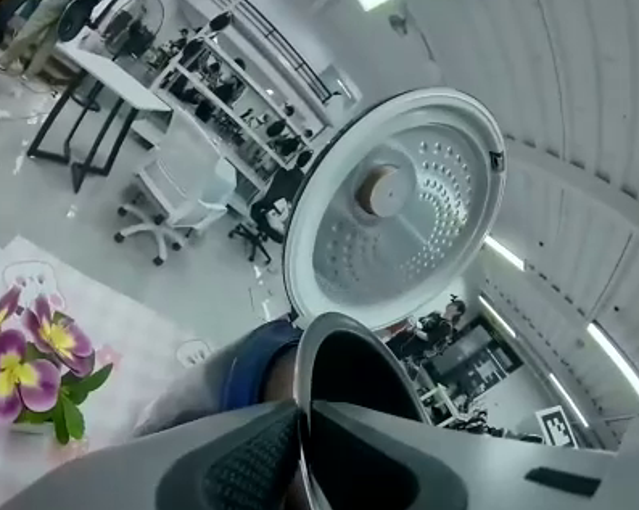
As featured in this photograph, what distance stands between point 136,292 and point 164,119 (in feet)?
9.009

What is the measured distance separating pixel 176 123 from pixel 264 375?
157.9 cm

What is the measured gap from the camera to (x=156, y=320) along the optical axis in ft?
1.058

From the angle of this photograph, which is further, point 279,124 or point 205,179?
point 279,124

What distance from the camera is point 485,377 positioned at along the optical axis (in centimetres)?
393.4

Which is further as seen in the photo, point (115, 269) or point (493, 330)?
point (493, 330)

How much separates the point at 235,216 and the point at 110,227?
200.4 cm

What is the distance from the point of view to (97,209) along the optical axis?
1.259 metres

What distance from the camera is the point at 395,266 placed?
0.904 feet

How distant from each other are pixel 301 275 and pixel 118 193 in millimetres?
2094

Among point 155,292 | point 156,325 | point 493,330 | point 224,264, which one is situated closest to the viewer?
point 156,325

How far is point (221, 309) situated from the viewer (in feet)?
5.662

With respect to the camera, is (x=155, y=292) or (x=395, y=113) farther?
(x=155, y=292)

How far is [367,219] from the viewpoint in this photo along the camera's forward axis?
215 millimetres

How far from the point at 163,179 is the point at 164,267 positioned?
24.05 inches

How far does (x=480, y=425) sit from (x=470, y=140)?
4.701 m

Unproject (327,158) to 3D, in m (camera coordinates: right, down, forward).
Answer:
(0.006, -0.062, 0.154)

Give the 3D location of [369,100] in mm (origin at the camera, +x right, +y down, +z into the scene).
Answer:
(759, -2302, 3366)

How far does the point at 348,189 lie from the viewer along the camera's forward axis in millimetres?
190

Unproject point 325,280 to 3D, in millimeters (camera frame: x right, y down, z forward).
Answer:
(7, 26, 241)

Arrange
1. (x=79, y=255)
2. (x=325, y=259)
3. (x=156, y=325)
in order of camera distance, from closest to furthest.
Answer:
(x=325, y=259) → (x=156, y=325) → (x=79, y=255)

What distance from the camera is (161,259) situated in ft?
4.736

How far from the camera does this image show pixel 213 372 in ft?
0.427
